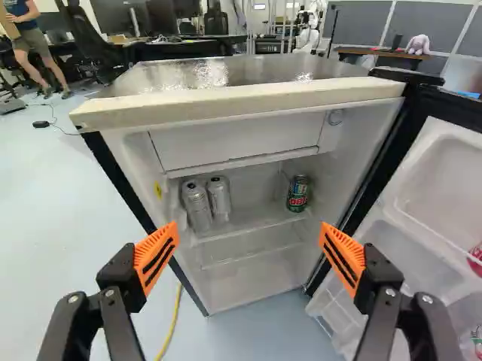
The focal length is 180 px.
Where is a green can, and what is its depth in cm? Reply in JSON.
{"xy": [299, 192], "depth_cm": 52.4}
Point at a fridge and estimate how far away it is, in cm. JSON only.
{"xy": [241, 113], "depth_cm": 22.5}
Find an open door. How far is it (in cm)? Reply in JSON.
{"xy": [444, 128], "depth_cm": 23.3}
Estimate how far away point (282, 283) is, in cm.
77.1
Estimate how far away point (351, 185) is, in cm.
40.4
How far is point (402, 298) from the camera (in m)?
0.104
